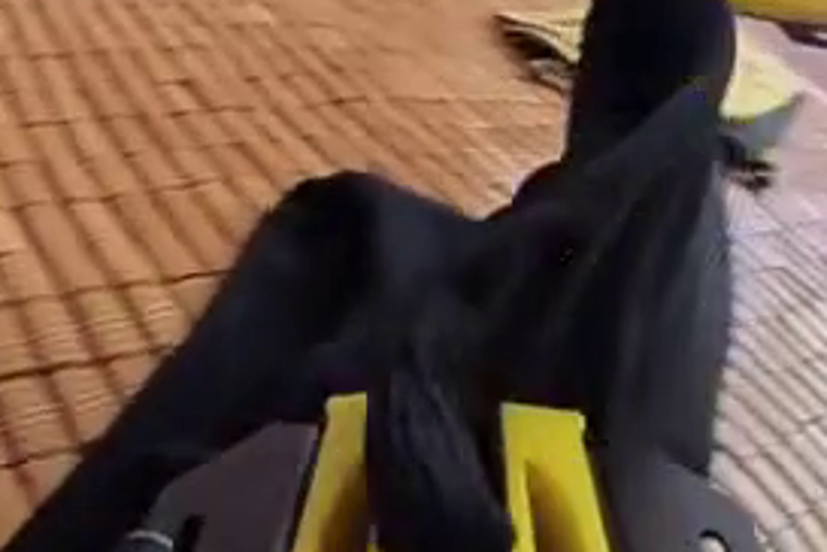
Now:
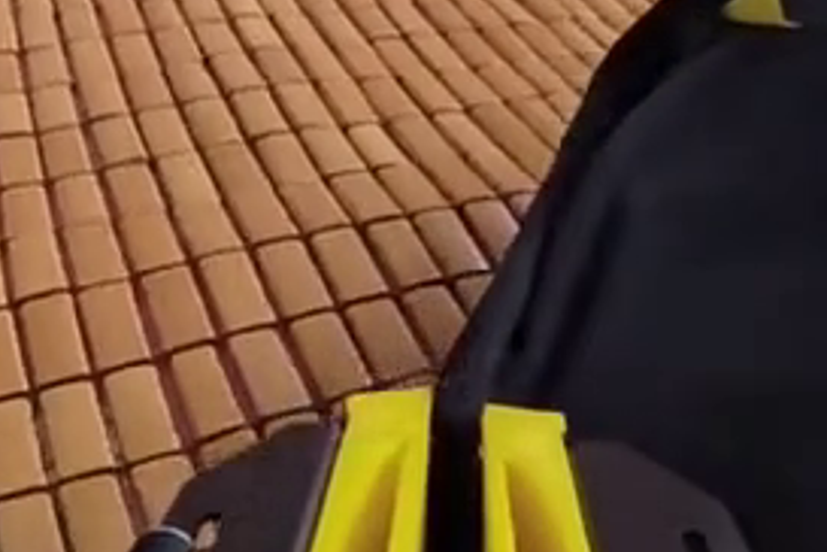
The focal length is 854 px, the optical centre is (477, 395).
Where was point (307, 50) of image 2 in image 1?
out of view
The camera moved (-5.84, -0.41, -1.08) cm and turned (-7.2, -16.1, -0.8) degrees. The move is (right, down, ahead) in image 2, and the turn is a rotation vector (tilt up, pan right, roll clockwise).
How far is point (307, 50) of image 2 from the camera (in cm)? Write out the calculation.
Same point in image 1: out of view, so can't triangulate
Depth: about 41.0 cm
